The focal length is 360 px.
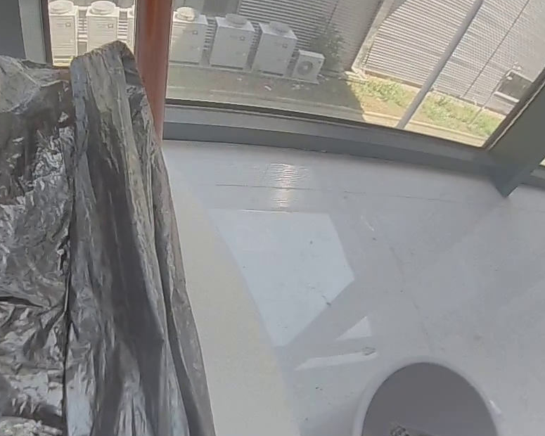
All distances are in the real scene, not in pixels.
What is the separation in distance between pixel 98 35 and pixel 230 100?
12.96 inches

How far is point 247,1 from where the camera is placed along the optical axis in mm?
656

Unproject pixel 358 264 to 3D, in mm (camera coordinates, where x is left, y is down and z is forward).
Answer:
(-182, 97, 772)

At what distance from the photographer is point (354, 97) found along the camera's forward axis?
927mm

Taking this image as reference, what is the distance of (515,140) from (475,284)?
0.574 metres

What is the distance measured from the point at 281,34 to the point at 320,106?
0.237 meters

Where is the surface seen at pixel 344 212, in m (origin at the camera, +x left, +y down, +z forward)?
(-0.166, -0.013, 0.851)

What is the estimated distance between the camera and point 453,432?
1.381 ft

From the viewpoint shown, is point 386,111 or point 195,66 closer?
point 195,66

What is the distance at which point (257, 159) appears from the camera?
861mm

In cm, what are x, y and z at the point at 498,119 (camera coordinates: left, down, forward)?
(-76.1, -33.5, 114.3)

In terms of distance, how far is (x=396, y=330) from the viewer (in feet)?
2.318

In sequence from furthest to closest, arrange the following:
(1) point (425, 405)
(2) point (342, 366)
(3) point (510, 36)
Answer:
(3) point (510, 36) > (2) point (342, 366) > (1) point (425, 405)

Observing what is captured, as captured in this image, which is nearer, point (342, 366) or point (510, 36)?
point (342, 366)

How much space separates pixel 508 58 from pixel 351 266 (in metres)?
0.772

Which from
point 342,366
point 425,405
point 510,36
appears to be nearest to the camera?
point 425,405

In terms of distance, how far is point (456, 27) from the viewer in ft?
2.681

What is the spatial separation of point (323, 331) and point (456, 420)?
28.0 centimetres

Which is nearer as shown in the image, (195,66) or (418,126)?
(195,66)

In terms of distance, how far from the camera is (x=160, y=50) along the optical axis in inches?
9.41

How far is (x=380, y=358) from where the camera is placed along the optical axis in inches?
25.81

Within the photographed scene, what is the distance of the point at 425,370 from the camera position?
0.402 m

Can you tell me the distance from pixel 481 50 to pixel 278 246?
76.1 centimetres
